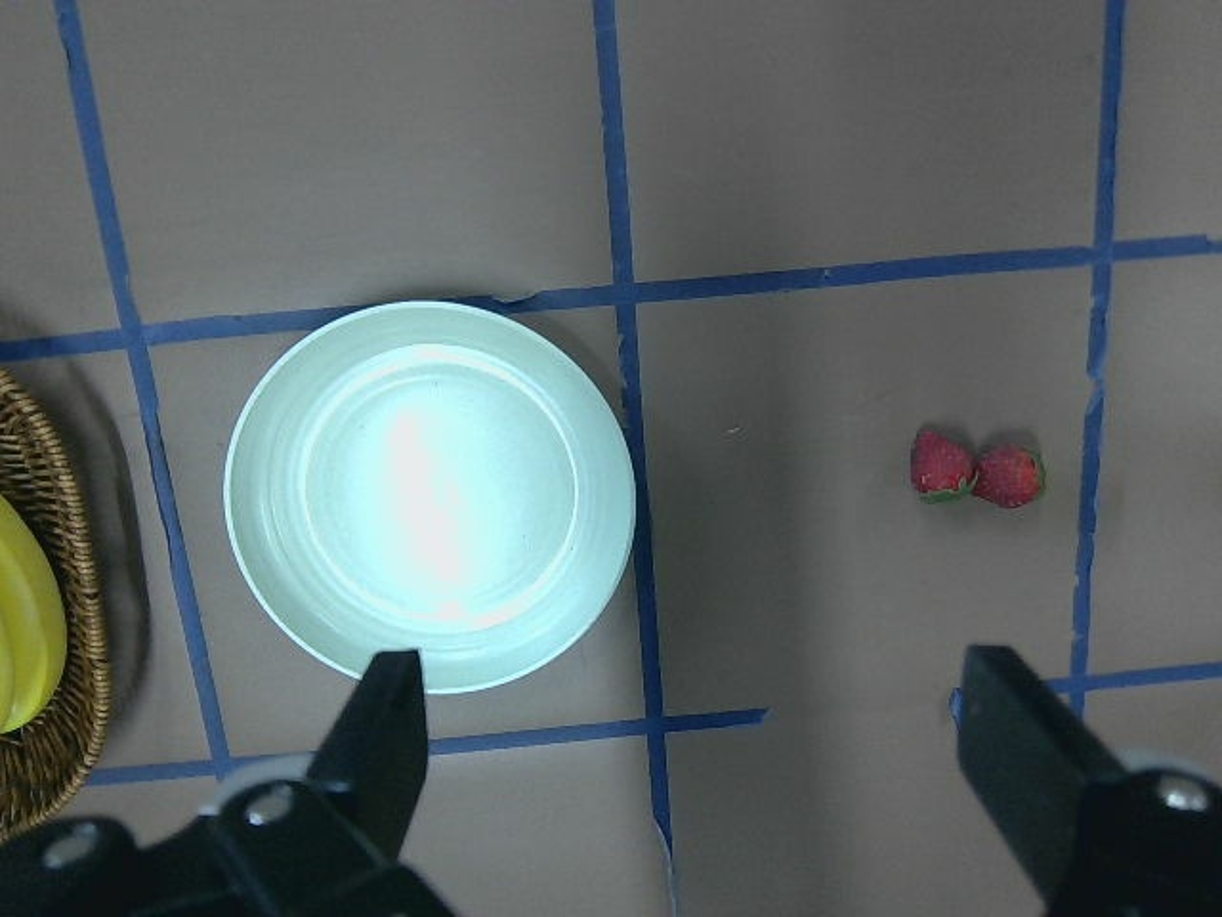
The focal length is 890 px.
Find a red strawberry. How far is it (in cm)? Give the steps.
Pixel: (944, 467)
Edge pixels: (943, 436), (943, 501)
Size in pixels = 501 − 436 = 65 px
Real size ≈ 3.3 cm
Distance from the camera = focal length × real size ÷ size in pixels = 890 × 3.3 ÷ 65 = 45.2 cm
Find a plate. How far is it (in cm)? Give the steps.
Pixel: (430, 491)
Edge pixels: (228, 453), (631, 537)
Size in pixels = √((631 − 228)² + (537 − 453)²) = 412 px
Real size ≈ 19.8 cm
Distance from the camera = focal length × real size ÷ size in pixels = 890 × 19.8 ÷ 412 = 42.8 cm
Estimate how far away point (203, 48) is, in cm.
40.0
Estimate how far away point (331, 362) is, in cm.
42.5
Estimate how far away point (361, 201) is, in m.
0.419
